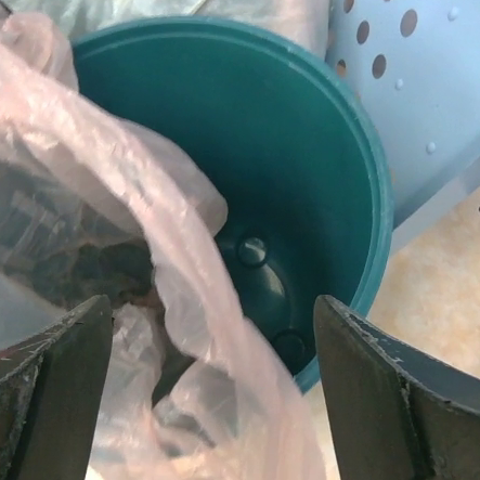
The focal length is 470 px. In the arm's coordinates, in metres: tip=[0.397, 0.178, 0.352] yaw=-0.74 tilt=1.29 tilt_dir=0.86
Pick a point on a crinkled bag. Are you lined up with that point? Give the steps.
Crinkled bag: at (73, 211)
Spot straight below the gripper: (225, 336)
Error right in the picture ~ -0.097 m
Error up in the picture ~ 0.089 m
Picture right, in the arm's axes = (cos(yaw), sin(yaw)) = (cos(-0.74), sin(-0.74)) = (0.738, -0.674)
Picture up, in the arm's axes = (-sin(yaw), cos(yaw)) = (0.674, 0.738)
Move = error right * picture right + error up * picture up = -0.097 * (0.738, -0.674) + 0.089 * (0.674, 0.738) = (-0.012, 0.131) m
New position = tip + move = (0.397, 0.178) + (-0.012, 0.131) = (0.385, 0.309) m
Length of the move = sqrt((-0.012)**2 + 0.131**2) = 0.132 m
Lined up (within 0.02 m)? 0.132 >= 0.02, so no
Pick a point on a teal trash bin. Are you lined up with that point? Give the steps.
Teal trash bin: at (203, 77)
Spot straight below the gripper: (225, 336)
Error right in the picture ~ -0.020 m
Error up in the picture ~ 0.185 m
Picture right, in the arm's axes = (cos(yaw), sin(yaw)) = (cos(-0.74), sin(-0.74)) = (0.738, -0.674)
Picture up, in the arm's axes = (-sin(yaw), cos(yaw)) = (0.674, 0.738)
Move = error right * picture right + error up * picture up = -0.020 * (0.738, -0.674) + 0.185 * (0.674, 0.738) = (0.110, 0.150) m
New position = tip + move = (0.397, 0.178) + (0.110, 0.150) = (0.507, 0.328) m
Length of the move = sqrt(0.110**2 + 0.150**2) = 0.186 m
Lined up (within 0.02 m)? 0.186 >= 0.02, so no
